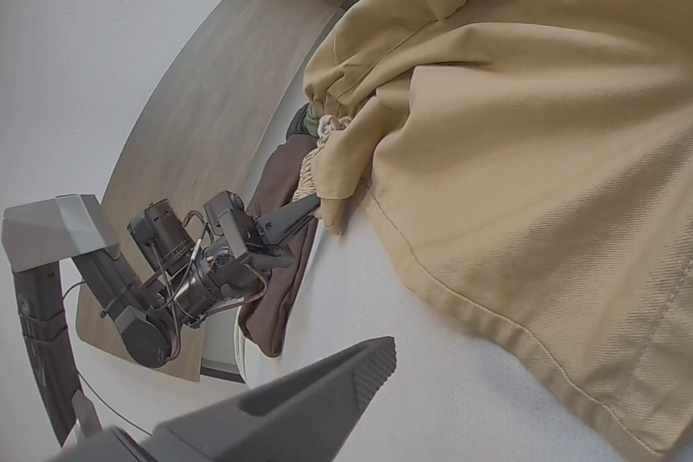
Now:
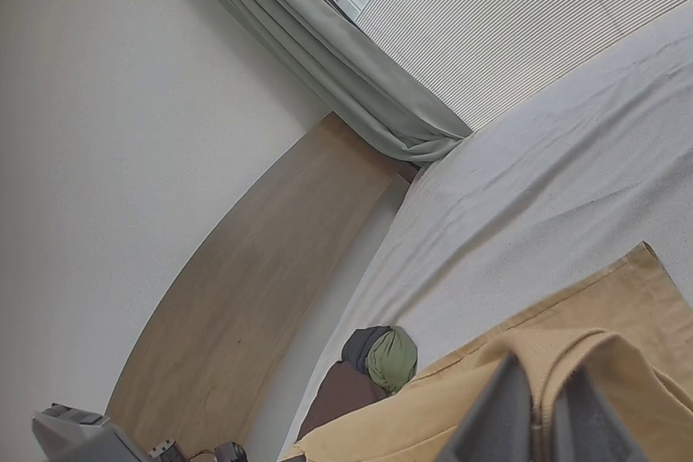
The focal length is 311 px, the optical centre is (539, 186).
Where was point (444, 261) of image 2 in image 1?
hidden
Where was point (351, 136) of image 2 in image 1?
out of view
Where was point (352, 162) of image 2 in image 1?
out of view
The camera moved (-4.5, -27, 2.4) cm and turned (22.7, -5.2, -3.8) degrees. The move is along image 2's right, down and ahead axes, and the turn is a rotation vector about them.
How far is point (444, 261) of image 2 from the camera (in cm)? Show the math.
In image 1: hidden, so can't triangulate
Depth ≈ 61.3 cm
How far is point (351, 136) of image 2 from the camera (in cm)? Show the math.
In image 1: out of view, so can't triangulate
Depth ≈ 119.5 cm
